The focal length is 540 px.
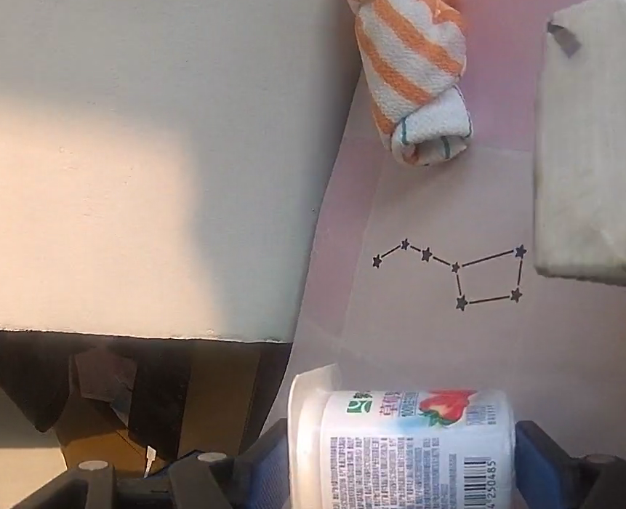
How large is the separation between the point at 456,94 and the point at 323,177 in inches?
3.76

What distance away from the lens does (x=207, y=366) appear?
457 millimetres

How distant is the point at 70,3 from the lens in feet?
0.62

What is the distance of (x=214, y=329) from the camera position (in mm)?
262

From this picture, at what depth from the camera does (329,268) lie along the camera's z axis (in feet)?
0.84

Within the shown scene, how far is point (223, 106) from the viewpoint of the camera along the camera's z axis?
0.24 meters

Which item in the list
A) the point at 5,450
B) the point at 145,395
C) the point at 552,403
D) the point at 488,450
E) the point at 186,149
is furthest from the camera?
the point at 5,450

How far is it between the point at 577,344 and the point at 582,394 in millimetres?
15

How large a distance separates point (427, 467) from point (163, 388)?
44.5 cm

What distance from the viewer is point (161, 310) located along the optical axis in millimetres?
245

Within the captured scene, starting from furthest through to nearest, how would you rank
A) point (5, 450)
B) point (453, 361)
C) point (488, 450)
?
1. point (5, 450)
2. point (453, 361)
3. point (488, 450)

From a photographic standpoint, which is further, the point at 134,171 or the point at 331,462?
the point at 134,171

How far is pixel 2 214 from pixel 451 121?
0.582ft

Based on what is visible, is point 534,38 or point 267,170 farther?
point 267,170

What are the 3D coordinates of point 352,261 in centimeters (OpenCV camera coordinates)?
(1.8, 0.3, 24.3)

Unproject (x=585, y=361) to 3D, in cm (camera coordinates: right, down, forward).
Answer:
(7.9, 3.0, 14.2)

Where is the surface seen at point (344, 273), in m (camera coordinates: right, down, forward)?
(0.014, 0.009, 0.247)

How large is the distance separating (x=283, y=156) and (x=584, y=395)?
174mm

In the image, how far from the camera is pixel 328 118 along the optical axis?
265mm

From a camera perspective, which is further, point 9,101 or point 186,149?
point 186,149

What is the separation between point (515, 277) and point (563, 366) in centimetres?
3.4

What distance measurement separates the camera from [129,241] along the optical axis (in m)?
0.23

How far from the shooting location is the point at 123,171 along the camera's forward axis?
0.22 m
